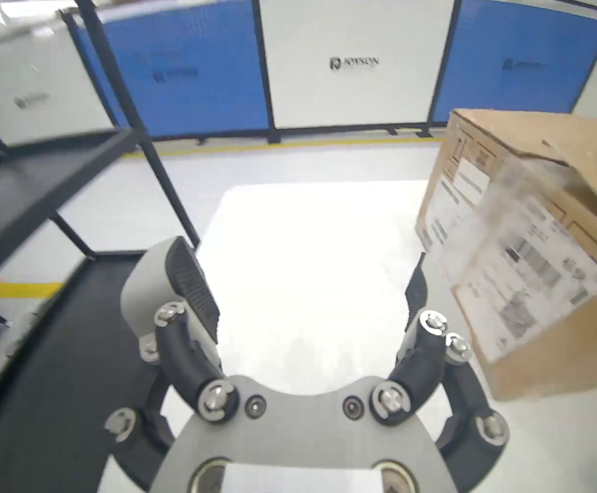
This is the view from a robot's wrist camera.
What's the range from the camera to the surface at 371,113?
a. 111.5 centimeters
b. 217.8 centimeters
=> b.
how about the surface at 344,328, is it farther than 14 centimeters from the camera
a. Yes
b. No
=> a.
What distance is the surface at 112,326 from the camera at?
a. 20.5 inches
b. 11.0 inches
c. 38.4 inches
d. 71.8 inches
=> a.
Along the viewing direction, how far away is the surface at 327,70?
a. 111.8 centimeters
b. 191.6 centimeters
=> b.
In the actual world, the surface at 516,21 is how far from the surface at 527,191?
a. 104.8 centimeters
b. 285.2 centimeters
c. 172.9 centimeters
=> b.
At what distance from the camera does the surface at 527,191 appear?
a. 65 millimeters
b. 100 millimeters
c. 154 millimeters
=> c.
